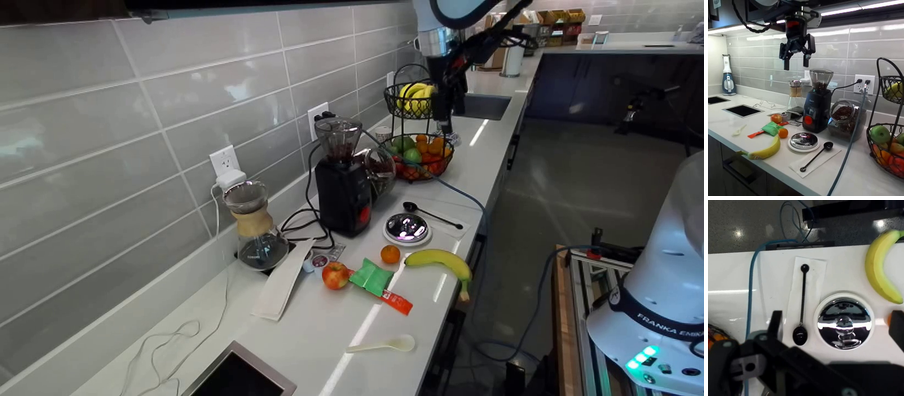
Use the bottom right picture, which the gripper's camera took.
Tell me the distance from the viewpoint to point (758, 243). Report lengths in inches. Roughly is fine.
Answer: 53 in
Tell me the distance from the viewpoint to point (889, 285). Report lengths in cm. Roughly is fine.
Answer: 46 cm
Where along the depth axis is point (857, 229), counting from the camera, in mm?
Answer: 1234 mm
